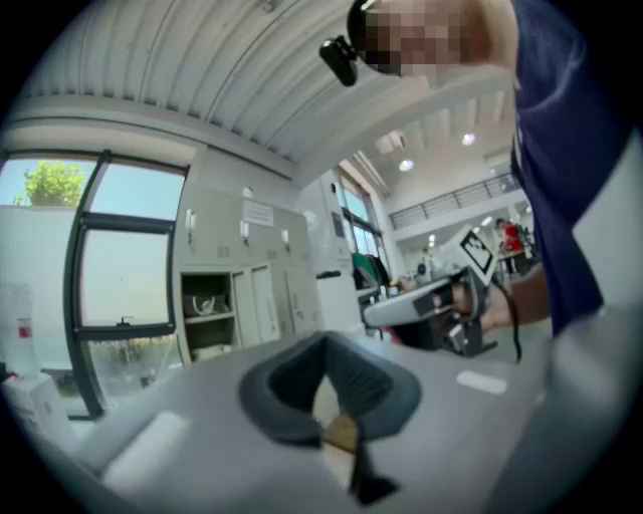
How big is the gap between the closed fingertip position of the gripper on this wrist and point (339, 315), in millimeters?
1160

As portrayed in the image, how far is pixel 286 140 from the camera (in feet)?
4.892

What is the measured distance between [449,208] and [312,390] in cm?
685.9

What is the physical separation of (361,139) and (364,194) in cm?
451.3

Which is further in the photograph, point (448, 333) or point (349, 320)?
point (349, 320)

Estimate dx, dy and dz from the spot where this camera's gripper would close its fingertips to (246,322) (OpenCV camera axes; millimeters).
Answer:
(-365, 258, 526)

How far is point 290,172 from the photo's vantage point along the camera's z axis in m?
1.800

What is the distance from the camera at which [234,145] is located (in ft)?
3.947

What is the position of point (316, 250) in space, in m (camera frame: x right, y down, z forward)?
(-0.074, -0.084, 1.992)

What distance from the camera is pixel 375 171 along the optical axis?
495.2cm

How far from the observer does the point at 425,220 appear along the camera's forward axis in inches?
204.58

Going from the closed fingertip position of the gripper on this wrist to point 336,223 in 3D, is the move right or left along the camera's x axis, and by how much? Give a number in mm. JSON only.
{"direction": "right", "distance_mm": 223}

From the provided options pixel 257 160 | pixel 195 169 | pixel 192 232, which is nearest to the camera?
pixel 192 232

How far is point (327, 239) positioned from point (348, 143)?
1.292 meters

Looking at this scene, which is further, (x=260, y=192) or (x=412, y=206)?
(x=412, y=206)

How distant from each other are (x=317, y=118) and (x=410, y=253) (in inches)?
238.95

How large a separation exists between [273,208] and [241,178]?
759 millimetres

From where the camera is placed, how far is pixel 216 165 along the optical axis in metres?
1.152

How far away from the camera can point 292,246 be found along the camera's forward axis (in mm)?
1067

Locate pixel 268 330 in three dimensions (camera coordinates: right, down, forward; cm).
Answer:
(-23.2, 32.1, 59.6)

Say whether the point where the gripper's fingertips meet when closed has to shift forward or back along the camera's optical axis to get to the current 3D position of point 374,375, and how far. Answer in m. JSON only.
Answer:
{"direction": "back", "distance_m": 0.049}

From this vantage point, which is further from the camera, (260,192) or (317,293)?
(260,192)

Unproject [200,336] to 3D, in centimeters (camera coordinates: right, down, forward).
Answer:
(-78.7, 51.7, 75.2)

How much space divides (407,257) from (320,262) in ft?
17.478

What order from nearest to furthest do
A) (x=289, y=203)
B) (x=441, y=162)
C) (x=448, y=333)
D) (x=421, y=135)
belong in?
(x=448, y=333)
(x=289, y=203)
(x=421, y=135)
(x=441, y=162)

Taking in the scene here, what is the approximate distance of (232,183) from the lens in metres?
1.268

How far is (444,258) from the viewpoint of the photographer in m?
0.155
